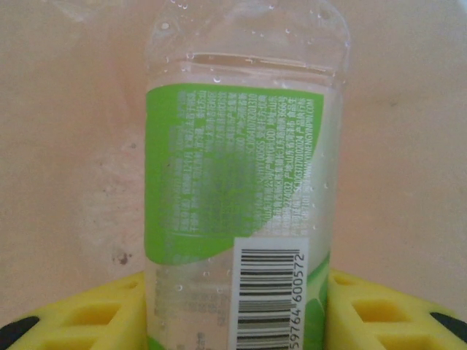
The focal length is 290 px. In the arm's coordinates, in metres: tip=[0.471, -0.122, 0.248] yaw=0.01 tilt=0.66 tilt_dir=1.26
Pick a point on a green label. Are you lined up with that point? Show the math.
Green label: at (230, 149)
Where the gripper would land, going straight down: (231, 284)
Error right in the picture ~ -0.009 m
Error up in the picture ~ 0.035 m
Picture right, in the arm's axes = (cos(yaw), sin(yaw)) = (cos(0.01), sin(0.01)) = (1.000, 0.010)
Picture up, in the arm's axes = (-sin(yaw), cos(yaw)) = (-0.010, 1.000)
Move = error right * picture right + error up * picture up = -0.009 * (1.000, 0.010) + 0.035 * (-0.010, 1.000) = (-0.009, 0.035) m
Target = tip + move = (0.471, -0.122) + (-0.009, 0.035) = (0.462, -0.087) m
Length of the move = sqrt((-0.009)**2 + 0.035**2) = 0.036 m
Lined up (within 0.02 m)? 0.036 >= 0.02, so no
